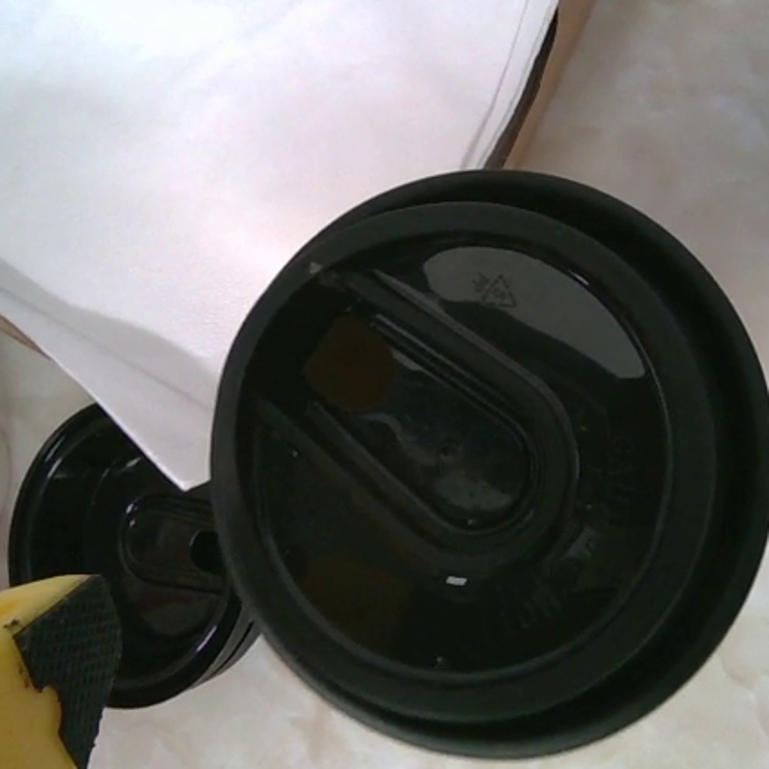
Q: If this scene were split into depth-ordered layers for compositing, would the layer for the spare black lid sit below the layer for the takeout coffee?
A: yes
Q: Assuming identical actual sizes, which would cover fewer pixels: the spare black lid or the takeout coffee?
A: the spare black lid
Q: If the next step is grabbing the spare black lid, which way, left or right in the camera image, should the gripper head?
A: left
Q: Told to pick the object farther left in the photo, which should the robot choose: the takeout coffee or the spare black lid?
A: the spare black lid
